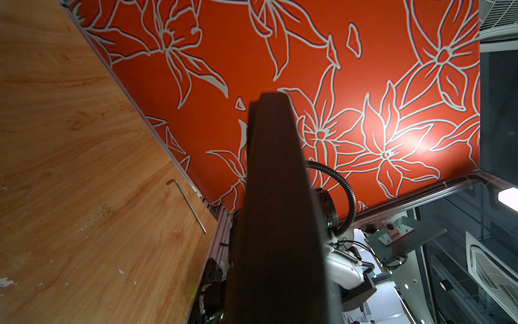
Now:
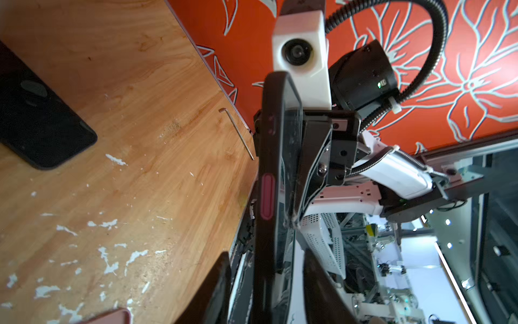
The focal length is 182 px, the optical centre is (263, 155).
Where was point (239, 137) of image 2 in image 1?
[190, 209]
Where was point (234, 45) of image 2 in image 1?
[188, 118]
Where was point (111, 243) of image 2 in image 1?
out of view
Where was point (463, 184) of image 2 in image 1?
[401, 237]
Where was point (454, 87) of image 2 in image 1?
[376, 156]
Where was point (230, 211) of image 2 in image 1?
[173, 311]
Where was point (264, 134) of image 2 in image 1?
moved
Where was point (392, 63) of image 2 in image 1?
[328, 137]
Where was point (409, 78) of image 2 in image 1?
[343, 149]
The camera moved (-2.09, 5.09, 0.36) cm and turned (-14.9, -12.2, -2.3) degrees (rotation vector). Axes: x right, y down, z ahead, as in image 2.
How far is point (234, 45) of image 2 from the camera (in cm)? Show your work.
Same point in image 1: (188, 118)
Lens distortion: small, but non-square pixels can throw off triangulation
Estimated depth ≈ 58.4 cm
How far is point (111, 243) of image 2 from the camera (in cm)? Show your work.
Same point in image 1: out of view, so can't triangulate
Estimated depth ≈ 25.6 cm
